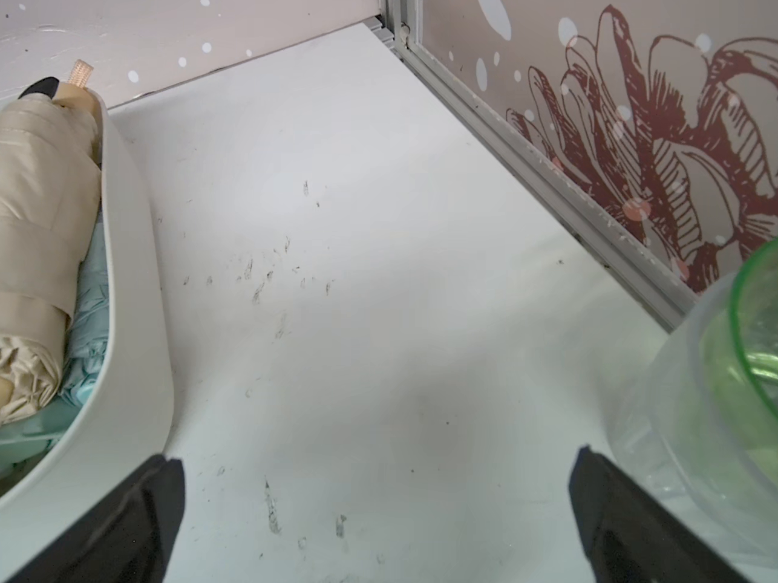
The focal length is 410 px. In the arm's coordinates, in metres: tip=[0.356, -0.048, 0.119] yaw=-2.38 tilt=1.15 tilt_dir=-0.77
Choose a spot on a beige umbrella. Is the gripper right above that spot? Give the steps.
Beige umbrella: pixel (0, 271)
Going straight down, the gripper lands at: (391, 532)
Error right in the picture: about -0.139 m
Error up in the picture: about 0.065 m
Picture right, in the arm's axes = (cos(yaw), sin(yaw)) = (cos(-2.38), sin(-2.38)) = (-0.724, -0.690)
Picture up, in the arm's axes = (-sin(yaw), cos(yaw)) = (0.690, -0.724)
Move = error right * picture right + error up * picture up = -0.139 * (-0.724, -0.690) + 0.065 * (0.690, -0.724) = (0.145, 0.049) m
Goal = tip + move = (0.356, -0.048) + (0.145, 0.049) = (0.501, 0.001) m
Distance to move = sqrt(0.145^2 + 0.049^2) = 0.153 m
Lined up (within 0.02 m)? 0.153 >= 0.02, so no
